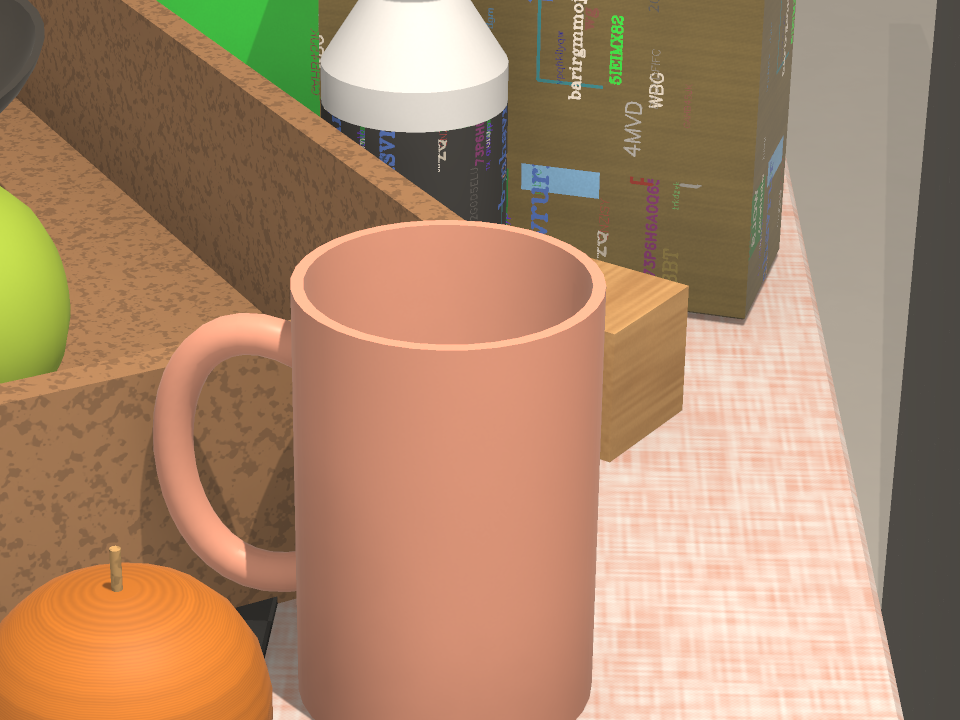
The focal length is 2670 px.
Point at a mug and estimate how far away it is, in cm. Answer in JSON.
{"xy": [423, 470], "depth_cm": 59.6}
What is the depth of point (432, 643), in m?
0.62
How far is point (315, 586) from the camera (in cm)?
62.8
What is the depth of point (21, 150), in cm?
97.0
